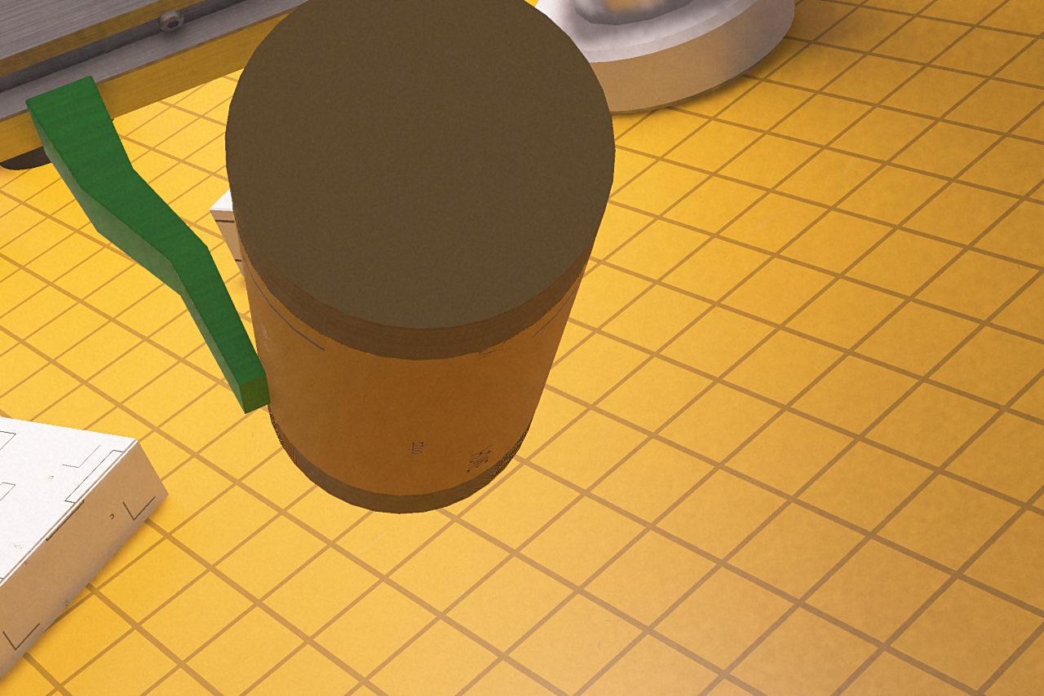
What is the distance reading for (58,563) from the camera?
0.682 m

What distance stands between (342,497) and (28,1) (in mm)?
115

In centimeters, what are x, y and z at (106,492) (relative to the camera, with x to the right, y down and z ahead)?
(-16.1, 5.6, 69.9)

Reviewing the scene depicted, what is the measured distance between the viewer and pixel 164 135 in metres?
1.011

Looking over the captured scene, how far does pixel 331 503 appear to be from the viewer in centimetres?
68.5

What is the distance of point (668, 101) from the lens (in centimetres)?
84.2

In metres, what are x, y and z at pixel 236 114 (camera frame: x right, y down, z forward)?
(-0.042, -0.034, 0.262)

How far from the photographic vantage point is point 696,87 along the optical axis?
2.753 ft

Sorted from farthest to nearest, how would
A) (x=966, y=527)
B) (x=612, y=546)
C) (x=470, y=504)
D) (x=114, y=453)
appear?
1. (x=114, y=453)
2. (x=470, y=504)
3. (x=612, y=546)
4. (x=966, y=527)

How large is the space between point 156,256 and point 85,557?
14.92 inches

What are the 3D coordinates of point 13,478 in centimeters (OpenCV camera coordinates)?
(-20.2, 5.2, 71.5)

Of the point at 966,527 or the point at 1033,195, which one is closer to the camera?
the point at 966,527

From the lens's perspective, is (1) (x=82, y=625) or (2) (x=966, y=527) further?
(1) (x=82, y=625)

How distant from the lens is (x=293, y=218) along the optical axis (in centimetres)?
25.8

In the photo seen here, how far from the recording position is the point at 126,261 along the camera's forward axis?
90.3 centimetres

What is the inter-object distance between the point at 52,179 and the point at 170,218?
708 mm

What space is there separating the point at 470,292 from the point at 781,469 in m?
0.376

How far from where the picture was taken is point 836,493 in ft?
1.964

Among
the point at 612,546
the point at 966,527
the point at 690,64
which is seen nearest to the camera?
the point at 966,527

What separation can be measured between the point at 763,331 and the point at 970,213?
96 mm

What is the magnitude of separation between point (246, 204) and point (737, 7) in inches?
23.87

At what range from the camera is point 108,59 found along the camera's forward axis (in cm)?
34.8

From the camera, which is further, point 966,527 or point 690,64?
point 690,64
